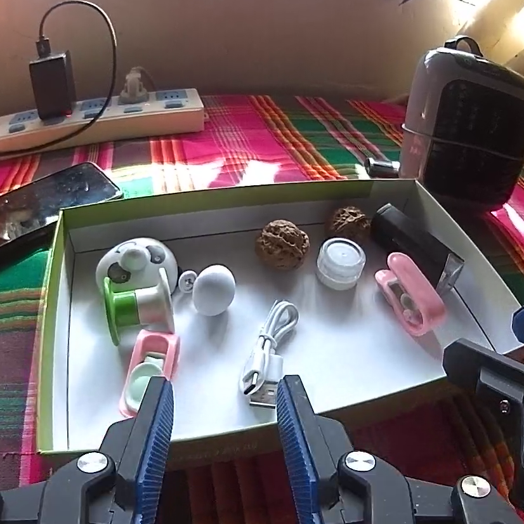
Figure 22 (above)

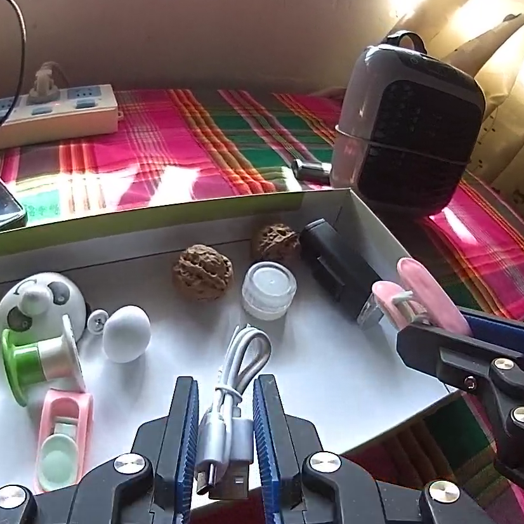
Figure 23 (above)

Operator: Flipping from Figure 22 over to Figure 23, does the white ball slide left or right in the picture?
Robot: left
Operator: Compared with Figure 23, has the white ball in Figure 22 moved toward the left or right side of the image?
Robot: right
